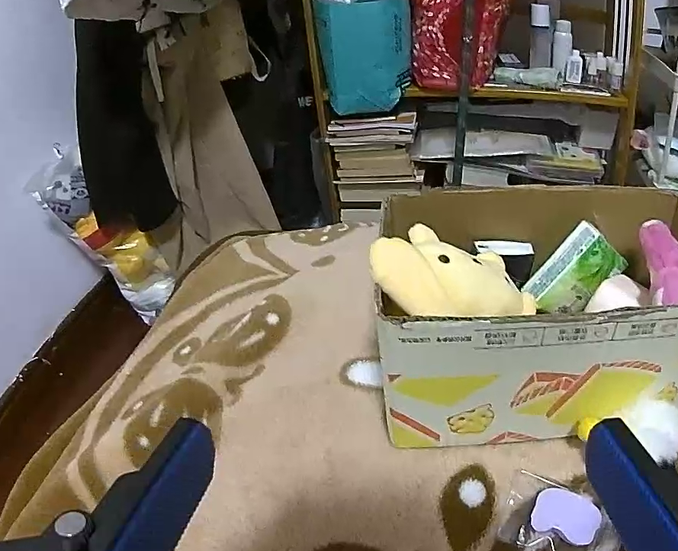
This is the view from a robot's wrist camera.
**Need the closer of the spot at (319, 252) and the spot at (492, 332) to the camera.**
the spot at (492, 332)

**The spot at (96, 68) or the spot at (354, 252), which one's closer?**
the spot at (354, 252)

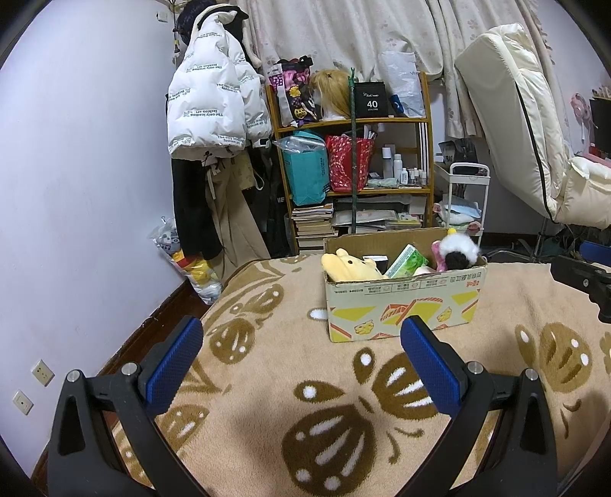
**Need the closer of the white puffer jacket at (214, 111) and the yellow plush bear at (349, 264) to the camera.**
the yellow plush bear

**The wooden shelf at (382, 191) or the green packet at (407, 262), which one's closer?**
the green packet

